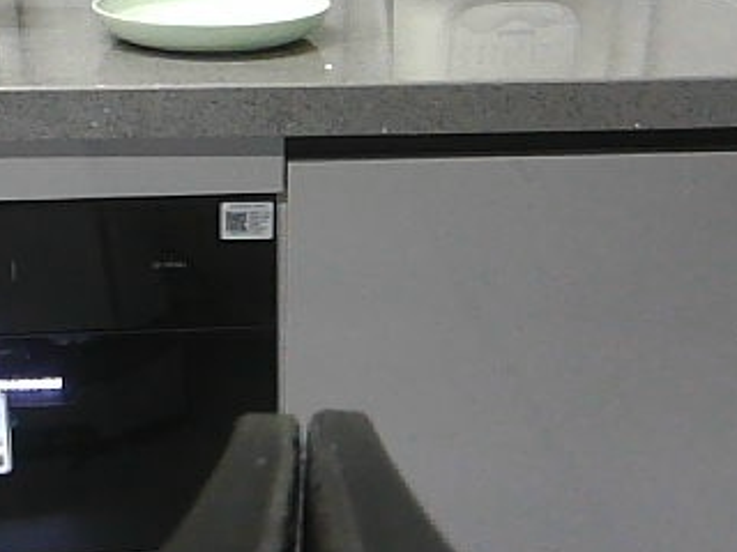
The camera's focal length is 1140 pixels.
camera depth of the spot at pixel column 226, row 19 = 99.3 cm.
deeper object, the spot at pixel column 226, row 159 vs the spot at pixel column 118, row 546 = The spot at pixel column 118, row 546.
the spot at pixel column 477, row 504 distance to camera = 100.0 cm.
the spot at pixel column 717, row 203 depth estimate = 91.0 cm.
